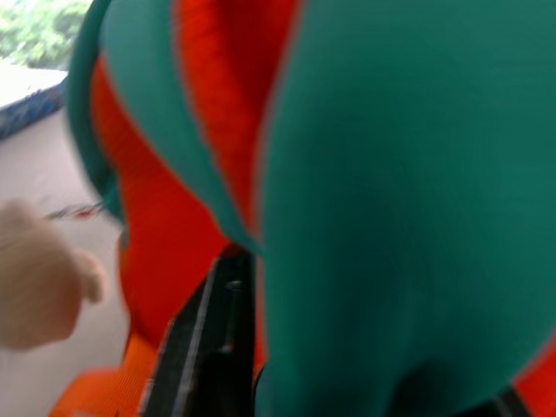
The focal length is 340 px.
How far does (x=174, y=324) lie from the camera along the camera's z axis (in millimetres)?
71

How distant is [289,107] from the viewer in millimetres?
53

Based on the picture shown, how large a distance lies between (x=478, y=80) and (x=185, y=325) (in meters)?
0.063

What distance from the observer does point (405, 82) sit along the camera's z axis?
0.046 metres

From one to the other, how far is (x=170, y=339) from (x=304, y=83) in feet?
0.168

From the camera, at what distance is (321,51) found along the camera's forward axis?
49 millimetres

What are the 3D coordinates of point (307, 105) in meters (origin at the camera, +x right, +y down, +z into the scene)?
(0.005, -0.015, 0.050)

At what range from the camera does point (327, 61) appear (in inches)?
1.90

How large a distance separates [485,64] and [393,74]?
0.012m

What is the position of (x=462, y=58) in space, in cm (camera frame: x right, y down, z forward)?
(2.5, -2.0, 4.5)

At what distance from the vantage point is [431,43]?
0.045 metres

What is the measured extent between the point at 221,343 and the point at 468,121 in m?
0.054

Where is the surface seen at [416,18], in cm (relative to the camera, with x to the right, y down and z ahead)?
(1.9, -2.6, 4.5)

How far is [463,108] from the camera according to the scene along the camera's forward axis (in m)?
0.046

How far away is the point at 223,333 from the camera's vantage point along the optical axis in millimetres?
64

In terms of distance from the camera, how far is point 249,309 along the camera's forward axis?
6.8 cm
